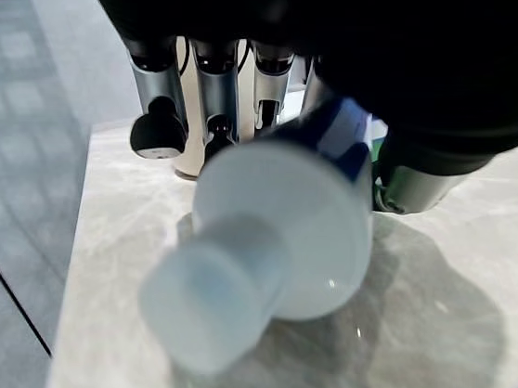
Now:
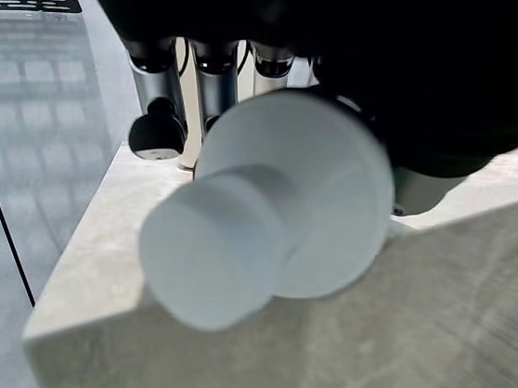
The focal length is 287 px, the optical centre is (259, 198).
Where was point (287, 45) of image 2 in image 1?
on the gripper
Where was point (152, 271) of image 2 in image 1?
on the gripper
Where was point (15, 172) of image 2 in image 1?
out of view
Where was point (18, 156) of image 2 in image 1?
out of view
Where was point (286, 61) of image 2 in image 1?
on the gripper
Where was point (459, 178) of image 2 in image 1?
on the gripper
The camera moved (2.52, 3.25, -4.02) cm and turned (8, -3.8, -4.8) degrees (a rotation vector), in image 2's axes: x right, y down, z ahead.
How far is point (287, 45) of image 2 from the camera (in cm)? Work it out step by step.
Same point in image 1: it moves with the camera, so can't triangulate
Depth by eye: about 6.6 cm
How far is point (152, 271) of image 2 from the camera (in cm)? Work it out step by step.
Same point in image 1: it moves with the camera, so can't triangulate
Depth by eye: about 6.2 cm
